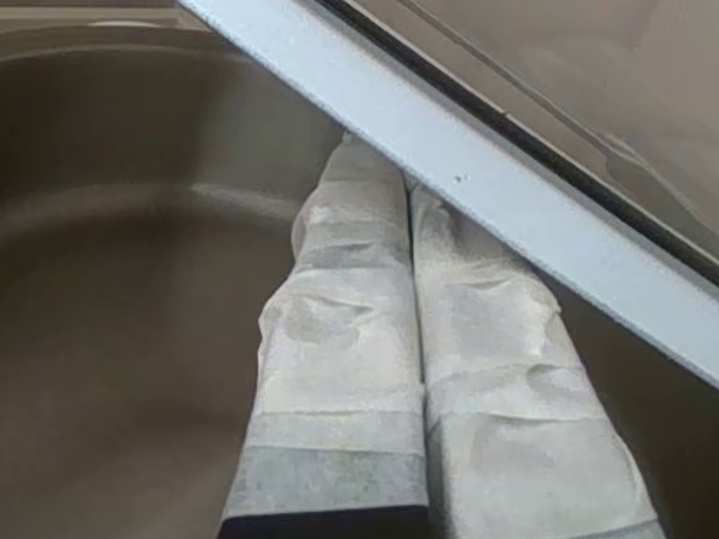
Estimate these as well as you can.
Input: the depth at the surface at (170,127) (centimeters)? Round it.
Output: About 41 cm.
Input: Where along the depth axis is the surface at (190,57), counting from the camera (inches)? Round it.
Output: About 15 in.
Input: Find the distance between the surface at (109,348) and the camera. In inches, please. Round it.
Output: About 14 in.
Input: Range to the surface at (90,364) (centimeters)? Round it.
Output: About 36 cm.
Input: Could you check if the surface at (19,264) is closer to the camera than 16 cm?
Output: No.
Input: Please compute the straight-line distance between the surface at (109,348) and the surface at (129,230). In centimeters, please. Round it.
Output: About 6 cm.
